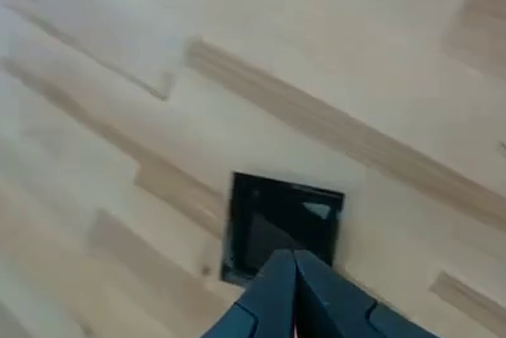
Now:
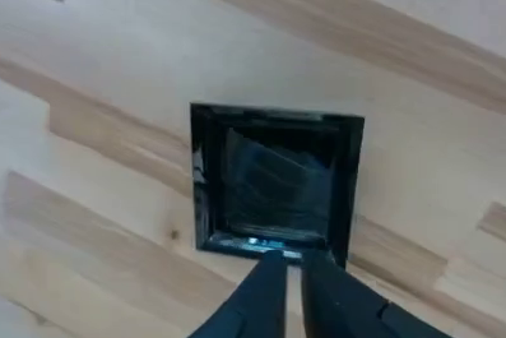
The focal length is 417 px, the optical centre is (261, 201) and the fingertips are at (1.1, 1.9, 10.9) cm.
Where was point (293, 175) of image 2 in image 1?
[295, 231]
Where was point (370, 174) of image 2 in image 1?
[350, 238]
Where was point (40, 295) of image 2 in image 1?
[95, 311]
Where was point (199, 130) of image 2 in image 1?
[236, 192]
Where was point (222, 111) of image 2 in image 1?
[253, 179]
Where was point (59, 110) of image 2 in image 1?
[146, 169]
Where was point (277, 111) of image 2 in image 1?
[289, 183]
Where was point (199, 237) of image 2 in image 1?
[223, 271]
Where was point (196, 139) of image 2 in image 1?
[233, 198]
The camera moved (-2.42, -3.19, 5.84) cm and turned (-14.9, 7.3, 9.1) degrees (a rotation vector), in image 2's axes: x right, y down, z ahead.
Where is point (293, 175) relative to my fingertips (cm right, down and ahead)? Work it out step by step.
In image 1: (295, 231)
Lens distortion: small
With the camera's turn undone = (295, 231) rotated by (14.9, -7.3, -9.1) degrees = (237, 120)
Disparity in x = 237 - 293 = -56 px
Pixels from centre = 237 - 261 = -24 px
Depth = (focal length * move right - pixels from centre * move ahead) / disparity = (417 * (-2.42) - (-24) * 5.84) / (-56) = (-1009.14 - (-140.16)) / (-56) = -868.98 / (-56) = 15.5 cm
Right of the camera = (x - centre x) * depth / focal length = (293 - 261) * 15.5 / 417 = 1.2 cm
Down from the camera = (y - centre y) * depth / focal length = (175 - 201) * 15.5 / 417 = -1.0 cm
From the fingertips = (right, down, depth) - fingertips = (1.2, -1.0, 15.5) - (1.1, 1.9, 10.9) = (0.1, -2.9, 4.6) cm
Between the fingers? no
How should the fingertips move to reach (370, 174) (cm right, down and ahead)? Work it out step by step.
In image 1: (350, 238)
Lens distortion: small
With the camera's turn undone = (350, 238) rotated by (14.9, -7.3, -9.1) degrees = (292, 119)
Disparity in x = 292 - 370 = -78 px
Pixels from centre = 292 - 261 = 31 px
Depth = (focal length * move right - pixels from centre * move ahead) / disparity = (417 * (-2.42) - 31 * 5.84) / (-78) = (-1009.14 - 181.04) / (-78) = -1190.18 / (-78) = 15.3 cm
Right of the camera = (x - centre x) * depth / focal length = (370 - 261) * 15.3 / 417 = 4.0 cm
Down from the camera = (y - centre y) * depth / focal length = (174 - 201) * 15.3 / 417 = -1.0 cm
From the fingertips = (right, down, depth) - fingertips = (4.0, -1.0, 15.3) - (1.1, 1.9, 10.9) = (2.9, -2.9, 4.4) cm
Between the fingers? no
